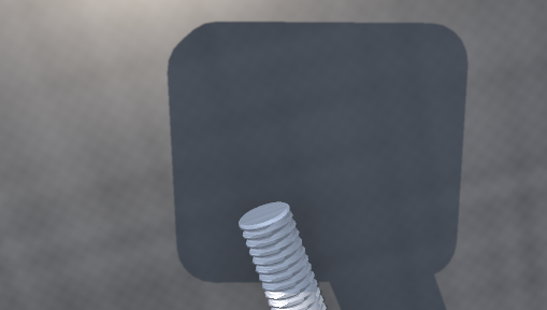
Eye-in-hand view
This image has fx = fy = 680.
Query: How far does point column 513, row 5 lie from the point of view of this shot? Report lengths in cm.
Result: 9.9cm.
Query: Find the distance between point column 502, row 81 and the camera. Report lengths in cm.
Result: 10.1cm.
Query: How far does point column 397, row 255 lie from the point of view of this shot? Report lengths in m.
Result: 0.107m.
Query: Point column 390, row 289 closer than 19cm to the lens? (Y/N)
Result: Y.
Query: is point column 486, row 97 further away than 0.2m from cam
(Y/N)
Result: N.
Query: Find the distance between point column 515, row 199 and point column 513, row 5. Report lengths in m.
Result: 0.029m.
